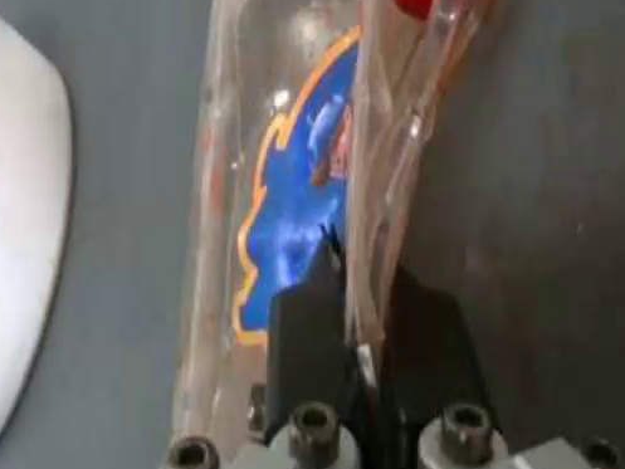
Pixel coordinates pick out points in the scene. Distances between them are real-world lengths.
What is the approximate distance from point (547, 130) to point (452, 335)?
4.9 centimetres

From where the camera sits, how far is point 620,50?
133 millimetres

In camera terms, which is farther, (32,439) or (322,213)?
(32,439)

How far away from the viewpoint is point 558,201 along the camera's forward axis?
13.5 centimetres

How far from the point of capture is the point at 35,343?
10.92 inches

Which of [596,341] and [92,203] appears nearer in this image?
[596,341]

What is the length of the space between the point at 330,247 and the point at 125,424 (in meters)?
0.121

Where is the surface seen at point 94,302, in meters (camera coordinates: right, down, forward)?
(-0.092, 0.022, 0.255)

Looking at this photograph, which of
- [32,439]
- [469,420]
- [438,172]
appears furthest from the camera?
[32,439]

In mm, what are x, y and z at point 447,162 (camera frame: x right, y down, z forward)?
(34, -14, 159)

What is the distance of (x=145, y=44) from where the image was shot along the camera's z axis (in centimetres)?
27.9

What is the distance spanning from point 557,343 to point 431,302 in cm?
3.0

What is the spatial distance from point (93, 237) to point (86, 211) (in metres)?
0.016

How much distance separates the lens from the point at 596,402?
12.2cm

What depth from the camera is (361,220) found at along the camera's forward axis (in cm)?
12.2

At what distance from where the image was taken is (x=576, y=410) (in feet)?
0.407

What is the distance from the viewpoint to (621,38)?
0.440ft

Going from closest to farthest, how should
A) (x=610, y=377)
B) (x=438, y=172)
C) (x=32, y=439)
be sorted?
(x=610, y=377) → (x=438, y=172) → (x=32, y=439)

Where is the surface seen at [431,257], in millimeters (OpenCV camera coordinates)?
(30, 5, 156)

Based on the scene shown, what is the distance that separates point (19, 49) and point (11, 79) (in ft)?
0.076

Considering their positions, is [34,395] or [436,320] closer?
[436,320]

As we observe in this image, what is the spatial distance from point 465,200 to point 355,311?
49 mm

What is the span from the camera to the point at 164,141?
0.815ft
